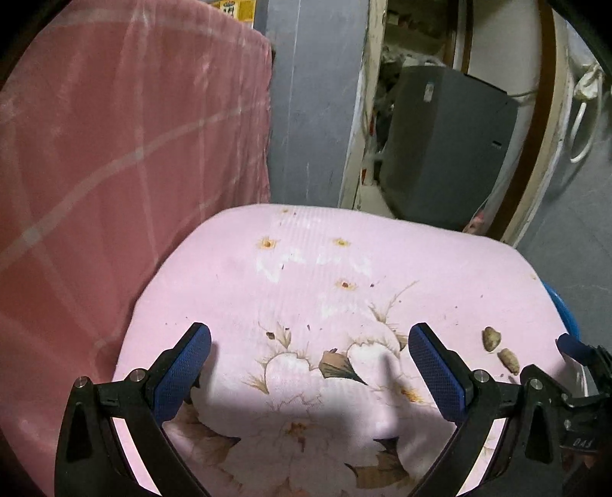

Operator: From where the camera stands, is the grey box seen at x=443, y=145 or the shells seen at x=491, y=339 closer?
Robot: shells
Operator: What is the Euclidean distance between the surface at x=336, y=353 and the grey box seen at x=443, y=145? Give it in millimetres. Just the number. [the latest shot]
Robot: 1034
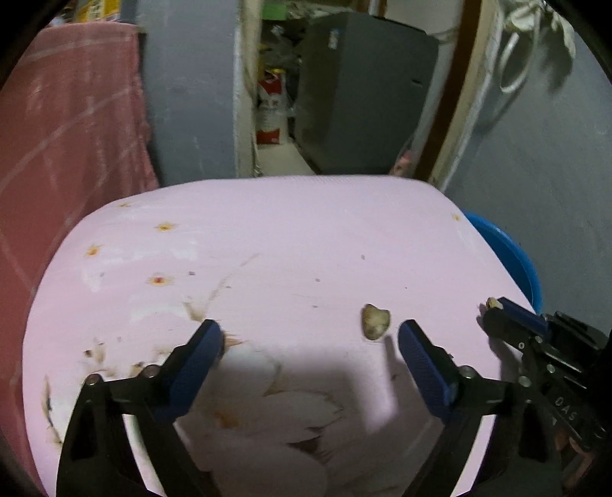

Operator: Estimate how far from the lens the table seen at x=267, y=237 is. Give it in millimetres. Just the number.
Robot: 171
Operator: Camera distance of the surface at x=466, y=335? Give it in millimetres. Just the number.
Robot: 126
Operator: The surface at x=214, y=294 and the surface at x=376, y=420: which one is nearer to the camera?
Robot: surface at x=376, y=420
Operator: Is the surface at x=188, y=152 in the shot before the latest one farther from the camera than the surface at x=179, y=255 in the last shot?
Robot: Yes
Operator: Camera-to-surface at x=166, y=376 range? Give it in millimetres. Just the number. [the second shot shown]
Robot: 62
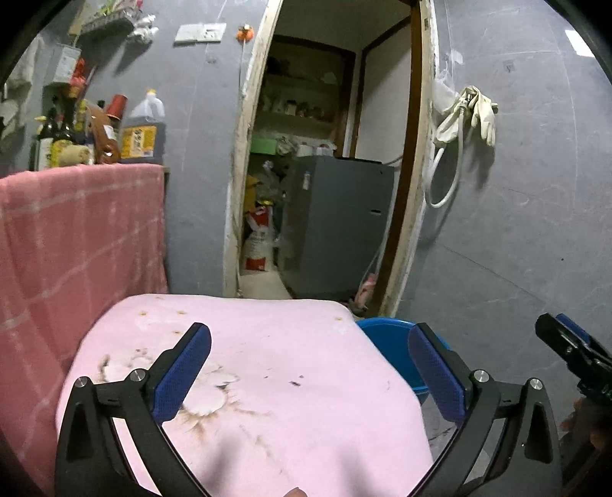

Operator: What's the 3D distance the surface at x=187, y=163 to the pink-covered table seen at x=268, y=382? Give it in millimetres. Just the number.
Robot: 665
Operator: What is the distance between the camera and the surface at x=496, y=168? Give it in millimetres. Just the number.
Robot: 592
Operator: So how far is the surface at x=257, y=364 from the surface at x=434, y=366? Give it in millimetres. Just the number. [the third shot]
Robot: 255
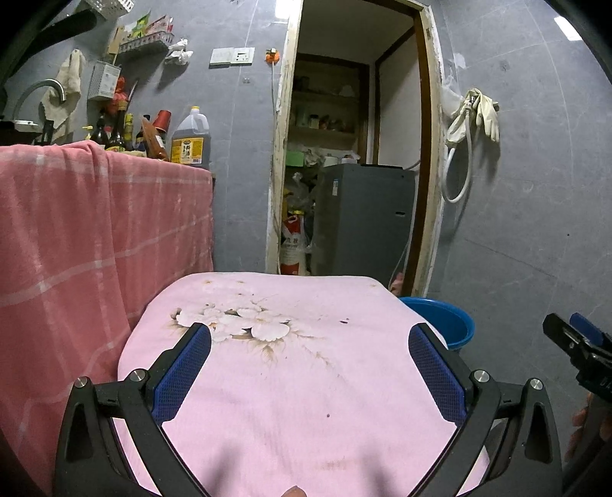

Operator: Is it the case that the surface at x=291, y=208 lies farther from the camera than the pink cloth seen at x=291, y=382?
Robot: Yes
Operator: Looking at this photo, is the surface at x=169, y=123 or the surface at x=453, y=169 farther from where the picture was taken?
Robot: surface at x=453, y=169
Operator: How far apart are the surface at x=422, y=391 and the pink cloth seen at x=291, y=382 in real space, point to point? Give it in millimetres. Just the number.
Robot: 145
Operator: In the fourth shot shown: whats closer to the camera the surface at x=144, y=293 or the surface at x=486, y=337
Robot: surface at x=144, y=293
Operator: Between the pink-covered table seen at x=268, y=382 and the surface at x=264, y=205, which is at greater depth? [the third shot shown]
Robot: surface at x=264, y=205
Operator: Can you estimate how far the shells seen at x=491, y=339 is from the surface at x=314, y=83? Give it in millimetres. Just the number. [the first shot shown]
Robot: 579
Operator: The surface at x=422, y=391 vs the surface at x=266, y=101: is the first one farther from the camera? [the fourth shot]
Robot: No
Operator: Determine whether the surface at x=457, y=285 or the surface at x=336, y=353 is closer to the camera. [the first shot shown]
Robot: surface at x=336, y=353
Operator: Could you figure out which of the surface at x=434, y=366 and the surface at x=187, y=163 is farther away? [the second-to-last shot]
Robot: surface at x=187, y=163
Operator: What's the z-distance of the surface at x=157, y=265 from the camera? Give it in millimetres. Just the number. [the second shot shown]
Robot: 138
